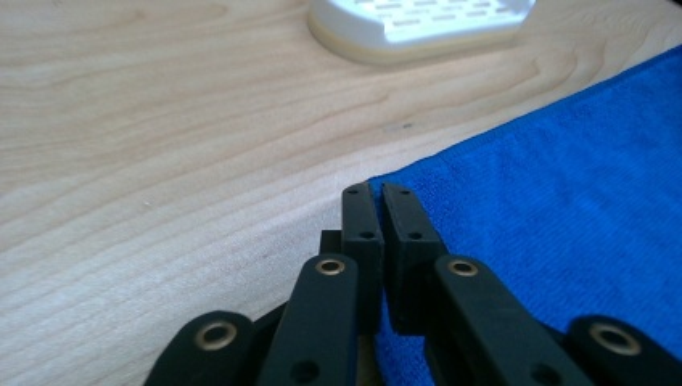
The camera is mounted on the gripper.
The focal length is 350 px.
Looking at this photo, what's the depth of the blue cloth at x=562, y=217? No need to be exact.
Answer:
16 centimetres
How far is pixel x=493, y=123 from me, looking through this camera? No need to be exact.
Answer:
19 centimetres
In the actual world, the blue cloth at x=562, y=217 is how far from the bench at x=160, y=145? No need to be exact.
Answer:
17 centimetres
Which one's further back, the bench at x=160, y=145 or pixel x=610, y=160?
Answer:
Pixel x=610, y=160
